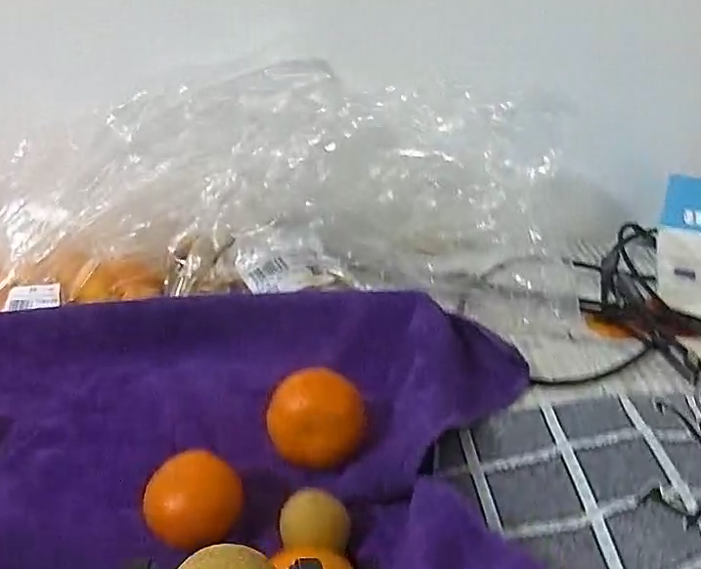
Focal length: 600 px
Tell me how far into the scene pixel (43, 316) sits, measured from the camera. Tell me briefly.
Measured from the camera, pixel (43, 316) is 348 mm away.

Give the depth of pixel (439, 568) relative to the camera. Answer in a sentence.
Relative to the camera, pixel (439, 568) sits at a depth of 165 mm.

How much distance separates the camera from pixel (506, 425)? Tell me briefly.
From the lens, pixel (506, 425) is about 273 mm away.

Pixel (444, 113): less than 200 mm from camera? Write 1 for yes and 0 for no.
0

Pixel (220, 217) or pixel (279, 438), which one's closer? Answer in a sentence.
Between pixel (279, 438) and pixel (220, 217), the one that comes first in depth is pixel (279, 438).

